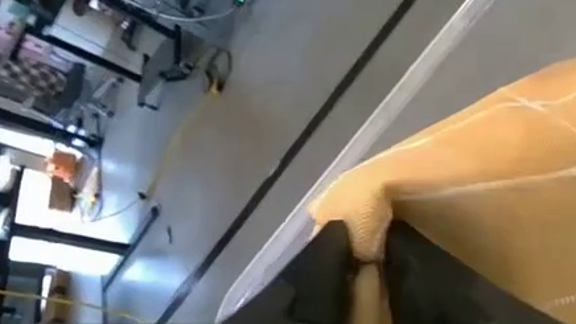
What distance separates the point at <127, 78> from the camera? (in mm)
Approximately 3840 mm.
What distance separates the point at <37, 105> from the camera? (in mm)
Approximately 3980 mm.
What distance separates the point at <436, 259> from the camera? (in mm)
Approximately 79 mm.
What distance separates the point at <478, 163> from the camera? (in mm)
Approximately 110 mm.
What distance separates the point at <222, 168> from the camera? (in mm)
Approximately 2384 mm.
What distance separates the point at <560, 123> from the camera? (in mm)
Approximately 123 mm.
